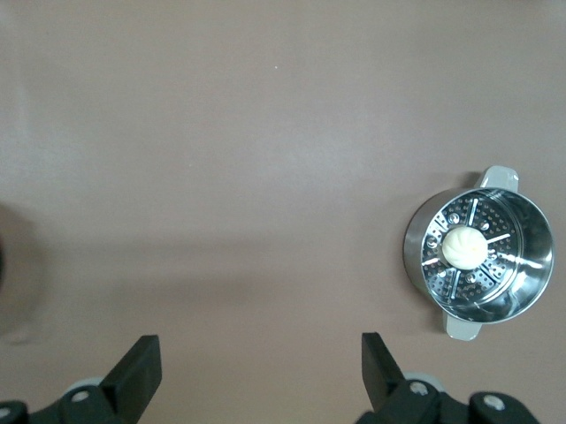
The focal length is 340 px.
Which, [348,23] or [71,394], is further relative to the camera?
[348,23]

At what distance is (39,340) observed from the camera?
64.5 centimetres

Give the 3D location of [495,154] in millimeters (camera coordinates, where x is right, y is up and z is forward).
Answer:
(401, 113, 647)

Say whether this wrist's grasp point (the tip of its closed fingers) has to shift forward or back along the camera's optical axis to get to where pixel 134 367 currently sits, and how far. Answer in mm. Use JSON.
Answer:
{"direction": "back", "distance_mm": 41}

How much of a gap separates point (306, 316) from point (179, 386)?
0.929 ft

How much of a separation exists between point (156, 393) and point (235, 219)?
0.375 metres

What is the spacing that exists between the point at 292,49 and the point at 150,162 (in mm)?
332

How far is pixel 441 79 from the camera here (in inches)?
24.94

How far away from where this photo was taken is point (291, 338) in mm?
661

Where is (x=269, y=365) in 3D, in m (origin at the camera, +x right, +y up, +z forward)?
(-0.031, -0.296, 0.663)

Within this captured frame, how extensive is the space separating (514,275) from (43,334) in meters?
0.900

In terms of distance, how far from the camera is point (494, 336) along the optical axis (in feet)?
2.212

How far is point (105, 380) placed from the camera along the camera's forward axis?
0.114 meters

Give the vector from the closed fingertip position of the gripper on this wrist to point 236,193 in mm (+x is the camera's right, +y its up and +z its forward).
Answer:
(-79, 98, 473)

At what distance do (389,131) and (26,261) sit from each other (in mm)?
720

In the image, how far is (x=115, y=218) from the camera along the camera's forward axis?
633mm

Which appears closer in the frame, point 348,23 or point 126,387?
point 126,387

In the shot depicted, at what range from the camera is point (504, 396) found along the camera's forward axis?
96 millimetres

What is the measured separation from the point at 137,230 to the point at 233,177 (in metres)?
0.206

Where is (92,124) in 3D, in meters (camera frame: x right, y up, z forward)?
(-0.352, 0.161, 0.619)

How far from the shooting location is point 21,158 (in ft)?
2.030

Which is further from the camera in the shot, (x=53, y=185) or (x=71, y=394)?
(x=53, y=185)

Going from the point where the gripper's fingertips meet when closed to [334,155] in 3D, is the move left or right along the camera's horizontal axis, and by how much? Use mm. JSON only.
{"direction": "right", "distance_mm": 103}

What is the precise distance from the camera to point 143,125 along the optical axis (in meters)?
0.622

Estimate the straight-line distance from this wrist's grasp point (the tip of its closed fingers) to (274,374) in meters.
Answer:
0.562
